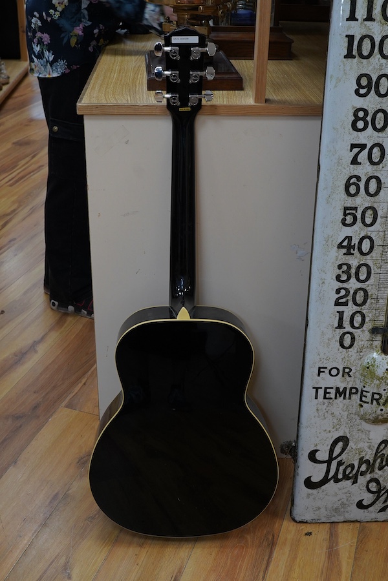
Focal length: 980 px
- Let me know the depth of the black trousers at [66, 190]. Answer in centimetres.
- approx. 293.7 cm
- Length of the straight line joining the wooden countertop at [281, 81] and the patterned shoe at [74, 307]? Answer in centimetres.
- approx. 119.1 cm
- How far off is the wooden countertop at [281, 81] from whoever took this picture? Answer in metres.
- approx. 2.229 m
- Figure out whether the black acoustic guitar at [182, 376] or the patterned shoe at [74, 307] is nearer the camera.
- the black acoustic guitar
